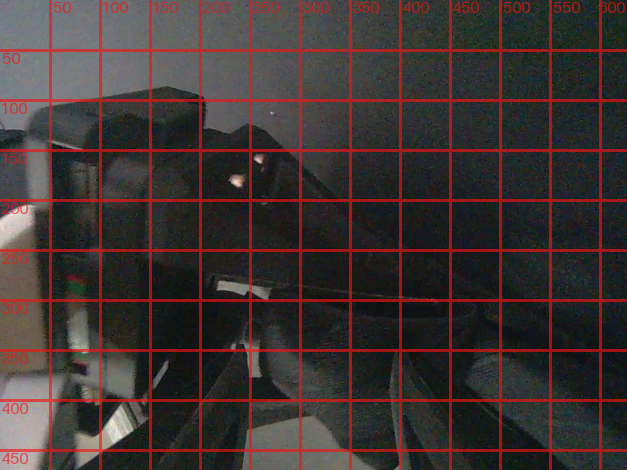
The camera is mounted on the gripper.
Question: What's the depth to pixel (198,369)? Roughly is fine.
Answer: Around 12cm.

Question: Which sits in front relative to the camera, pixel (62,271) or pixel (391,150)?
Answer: Pixel (62,271).

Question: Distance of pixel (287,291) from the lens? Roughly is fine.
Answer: Around 10cm.

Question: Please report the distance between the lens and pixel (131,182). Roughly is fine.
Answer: Around 8cm.

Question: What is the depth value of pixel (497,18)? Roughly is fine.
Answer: Around 10cm.

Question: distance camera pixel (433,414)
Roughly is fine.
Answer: Around 7cm.

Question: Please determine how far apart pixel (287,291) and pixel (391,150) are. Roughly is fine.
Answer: Around 6cm.

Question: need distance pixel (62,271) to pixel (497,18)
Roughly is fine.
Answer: Around 13cm.

